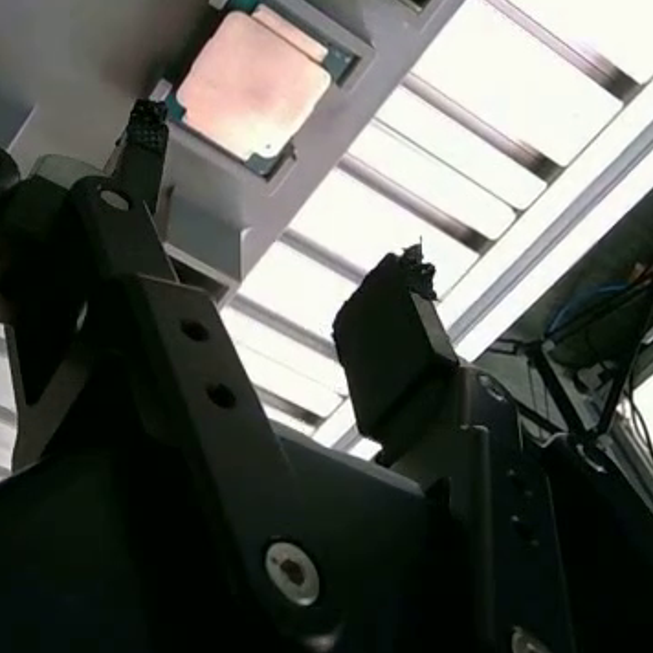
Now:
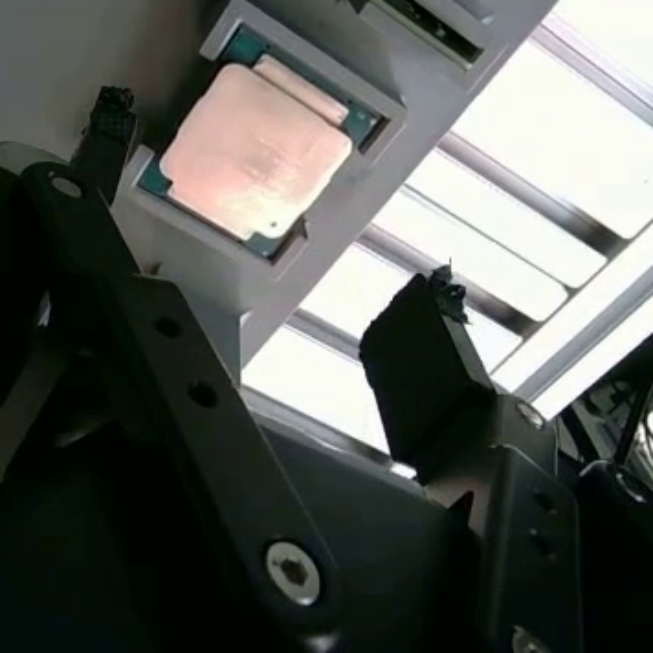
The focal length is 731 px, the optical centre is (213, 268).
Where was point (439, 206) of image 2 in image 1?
[404, 136]
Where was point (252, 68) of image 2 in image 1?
[250, 15]
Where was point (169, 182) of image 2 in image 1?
[184, 110]
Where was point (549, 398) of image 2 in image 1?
[504, 308]
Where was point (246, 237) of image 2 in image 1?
[246, 157]
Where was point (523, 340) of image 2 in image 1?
[479, 256]
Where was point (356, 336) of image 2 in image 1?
[339, 252]
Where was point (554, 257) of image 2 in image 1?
[503, 182]
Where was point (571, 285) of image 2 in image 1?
[518, 207]
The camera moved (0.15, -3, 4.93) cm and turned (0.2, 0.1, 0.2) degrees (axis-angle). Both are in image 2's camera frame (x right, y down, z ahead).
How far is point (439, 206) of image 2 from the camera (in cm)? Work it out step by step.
Match in image 1: (404, 136)
Lens distortion: small
Corrected for the turn = (404, 136) rotated by (-0.2, -0.1, -0.2) degrees = (402, 138)
Shift in y = 138 - 206 = -68 px
Pixels from centre = 138 - 268 = -130 px
Depth = (focal length * move down - pixels from centre * move ahead) / shift = (731 * (-3) - (-130) * 4.93) / (-68) = (-2193 - (-640.9)) / (-68) = -1552.1 / (-68) = 22.8 cm
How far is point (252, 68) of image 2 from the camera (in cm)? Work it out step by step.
Match in image 1: (250, 15)
Lens distortion: small
Corrected for the turn = (250, 15) rotated by (-0.2, -0.1, -0.2) degrees = (248, 18)
Shift in y = 18 - 68 = -50 px
Pixels from centre = 18 - 268 = -250 px
Depth = (focal length * move down - pixels from centre * move ahead) / shift = (731 * (-3) - (-250) * 4.93) / (-50) = (-2193 - (-1232.5)) / (-50) = -960.5 / (-50) = 19.2 cm
